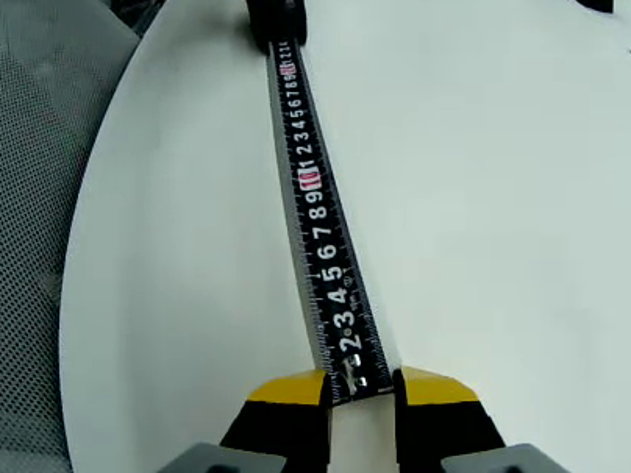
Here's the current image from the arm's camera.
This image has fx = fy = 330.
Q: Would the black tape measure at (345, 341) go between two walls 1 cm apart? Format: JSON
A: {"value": false}
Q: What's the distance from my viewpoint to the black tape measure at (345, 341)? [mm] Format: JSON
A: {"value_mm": 121}
